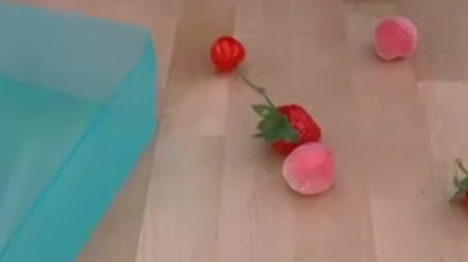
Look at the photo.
[request] Would the pink berry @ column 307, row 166 be too wide to fit between fingers spread 6.9 centimetres apart?
[reply] no
[request] Which way sideways should the pink berry move so that it sits halfway across the photo horizontally?
[reply] left
